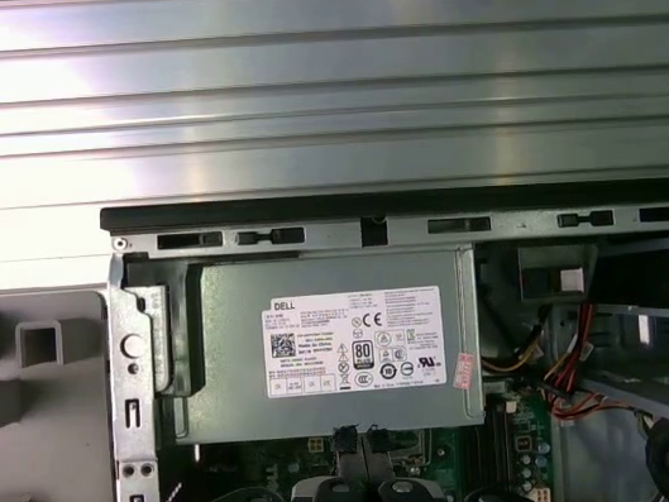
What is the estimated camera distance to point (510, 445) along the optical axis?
1.140ft

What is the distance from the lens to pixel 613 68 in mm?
391

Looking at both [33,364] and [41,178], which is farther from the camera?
[41,178]

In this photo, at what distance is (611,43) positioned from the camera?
393 millimetres

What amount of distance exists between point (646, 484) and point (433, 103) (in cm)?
33.0

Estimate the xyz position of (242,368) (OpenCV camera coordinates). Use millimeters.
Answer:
(-40, 50, 212)

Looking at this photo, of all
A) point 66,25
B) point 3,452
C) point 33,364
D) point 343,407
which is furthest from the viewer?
point 66,25

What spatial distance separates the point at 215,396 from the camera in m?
0.210

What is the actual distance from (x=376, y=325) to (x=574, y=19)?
32.4 centimetres

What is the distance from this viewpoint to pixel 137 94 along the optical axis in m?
0.380

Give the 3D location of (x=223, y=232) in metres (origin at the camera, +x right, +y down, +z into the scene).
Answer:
(-0.046, -0.008, 0.206)

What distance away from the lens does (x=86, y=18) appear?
38.3cm

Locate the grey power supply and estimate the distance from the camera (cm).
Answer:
[345, 344], 21.4 cm

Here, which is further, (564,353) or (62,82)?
(62,82)

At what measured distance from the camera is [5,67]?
0.378m

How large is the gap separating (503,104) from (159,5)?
0.272 meters

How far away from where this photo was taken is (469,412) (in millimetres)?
213

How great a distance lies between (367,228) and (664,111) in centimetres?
31.7
